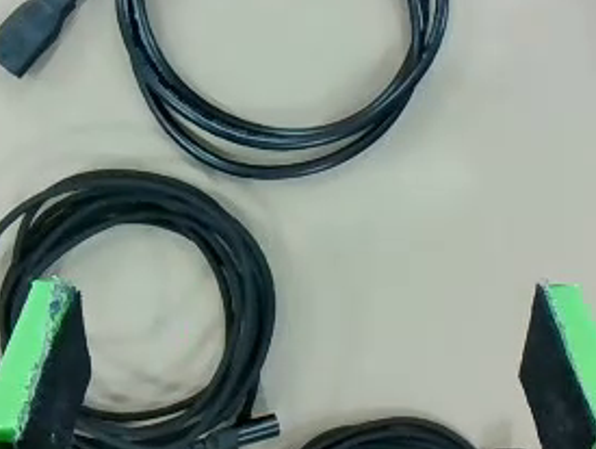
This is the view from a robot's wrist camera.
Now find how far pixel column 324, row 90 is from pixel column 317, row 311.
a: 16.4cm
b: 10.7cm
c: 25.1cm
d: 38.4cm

b

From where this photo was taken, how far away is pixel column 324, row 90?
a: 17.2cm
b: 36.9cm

b

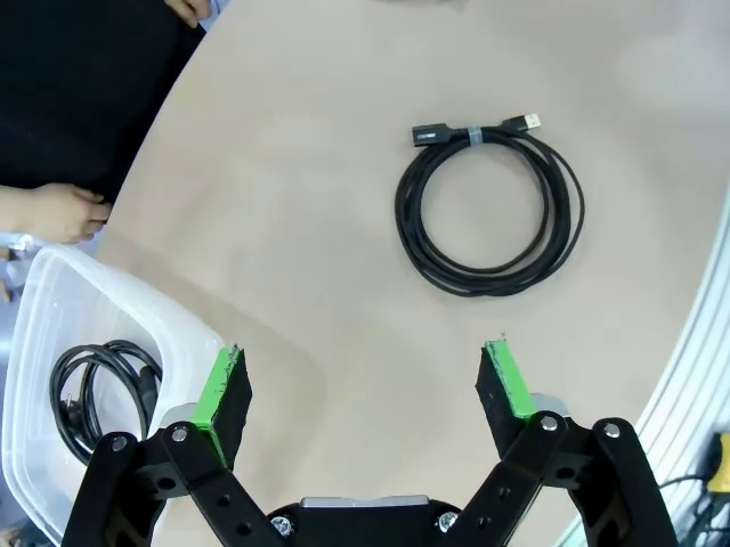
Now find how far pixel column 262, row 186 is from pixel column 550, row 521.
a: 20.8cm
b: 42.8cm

b

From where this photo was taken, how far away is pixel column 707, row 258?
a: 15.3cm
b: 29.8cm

b

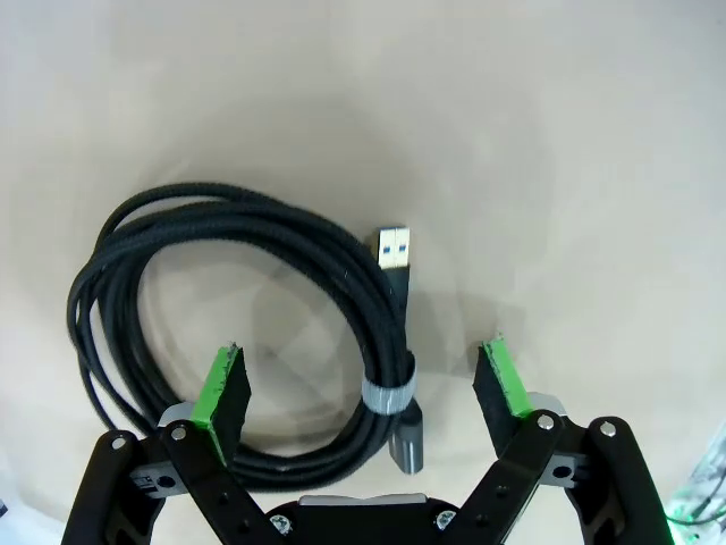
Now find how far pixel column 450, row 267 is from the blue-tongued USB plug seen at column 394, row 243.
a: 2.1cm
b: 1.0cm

a

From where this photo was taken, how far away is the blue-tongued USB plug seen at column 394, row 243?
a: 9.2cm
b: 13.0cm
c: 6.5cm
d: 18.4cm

b

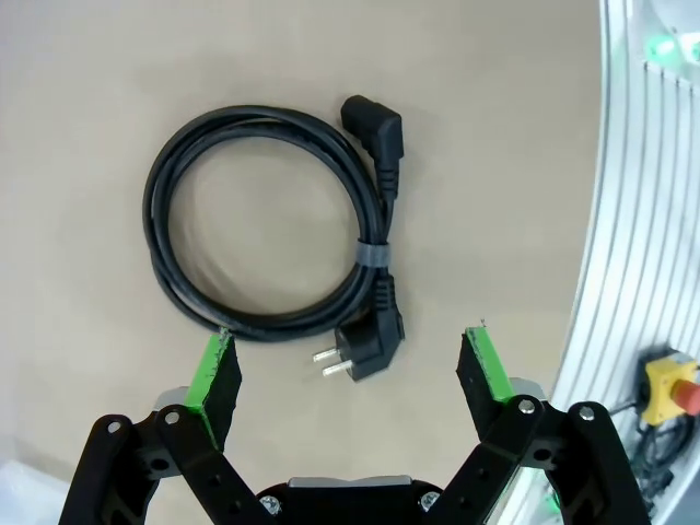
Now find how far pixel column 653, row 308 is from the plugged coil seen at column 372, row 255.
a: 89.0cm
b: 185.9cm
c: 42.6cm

c

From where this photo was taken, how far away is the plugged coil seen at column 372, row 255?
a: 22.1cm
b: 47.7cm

a

